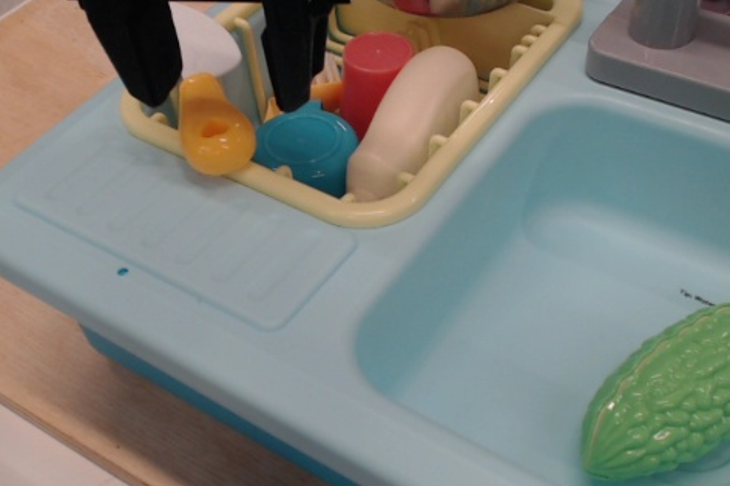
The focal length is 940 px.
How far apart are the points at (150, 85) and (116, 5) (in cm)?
3.4
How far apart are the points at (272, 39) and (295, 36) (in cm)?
0.8
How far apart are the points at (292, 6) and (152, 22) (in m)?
0.065
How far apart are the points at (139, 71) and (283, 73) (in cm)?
5.3
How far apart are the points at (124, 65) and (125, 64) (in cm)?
0.1
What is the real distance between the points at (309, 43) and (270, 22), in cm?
1.4
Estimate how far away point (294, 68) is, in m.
0.310
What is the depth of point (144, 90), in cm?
33.2
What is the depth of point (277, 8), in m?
0.295
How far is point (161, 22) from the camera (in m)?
0.337
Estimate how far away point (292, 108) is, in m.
0.323
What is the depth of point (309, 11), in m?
0.297
